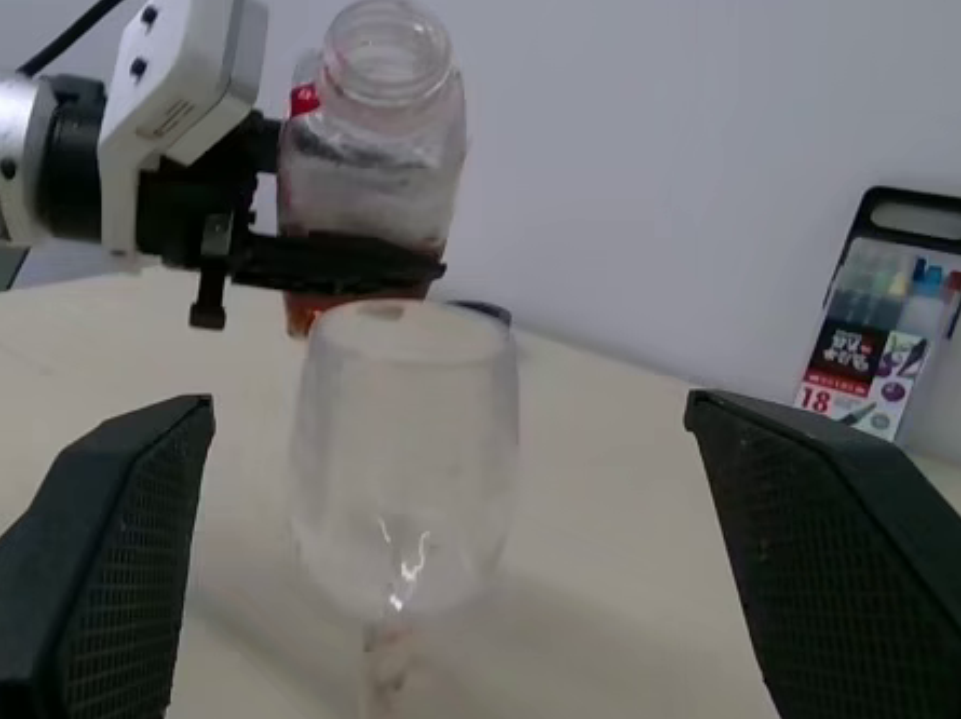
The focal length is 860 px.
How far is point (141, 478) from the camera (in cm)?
7.6
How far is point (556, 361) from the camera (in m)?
0.707
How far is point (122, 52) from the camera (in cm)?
24.0
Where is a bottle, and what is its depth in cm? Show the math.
Position in the image: (370, 163)
Edges: (294, 108), (465, 134)
Span in pixels = sqrt((465 - 294)^2 + (134 - 108)^2) = 173 px
True span: about 5.1 cm
Distance from the camera = focal length * true span / span in pixels = 860 * 5.1 / 173 = 25.4 cm
